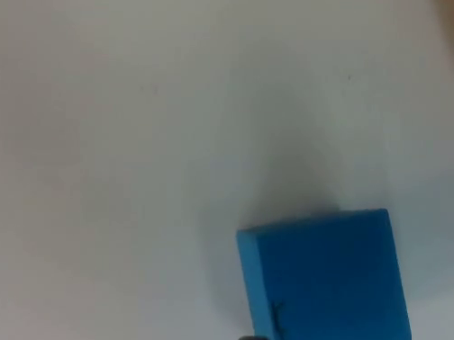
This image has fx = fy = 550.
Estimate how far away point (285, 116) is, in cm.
23.8
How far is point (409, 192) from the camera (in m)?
0.249
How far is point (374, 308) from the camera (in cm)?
19.1
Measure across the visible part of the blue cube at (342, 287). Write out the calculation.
True size ≈ 6.0 cm
Endpoints: (250, 305), (400, 276)
Apparent size = √((400 - 250)² + (305 - 276)²) = 153 px
